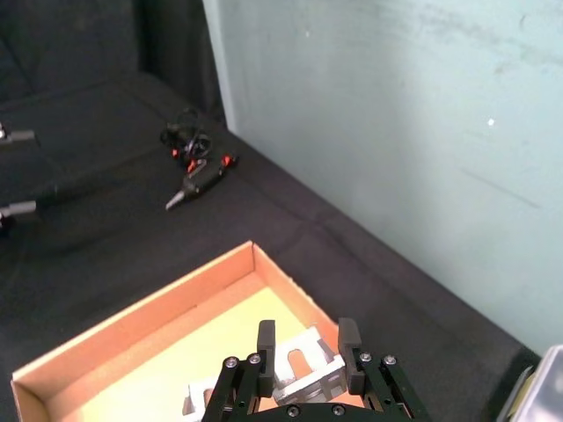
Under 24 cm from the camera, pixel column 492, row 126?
No
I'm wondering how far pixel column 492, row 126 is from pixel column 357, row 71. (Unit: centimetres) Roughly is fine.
About 26 cm
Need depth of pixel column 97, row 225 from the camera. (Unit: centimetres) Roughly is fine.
About 40 cm
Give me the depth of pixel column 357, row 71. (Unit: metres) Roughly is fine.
About 0.65 m
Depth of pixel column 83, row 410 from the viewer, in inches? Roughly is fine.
About 10 in
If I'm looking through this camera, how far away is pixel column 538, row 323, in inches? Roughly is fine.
About 23 in
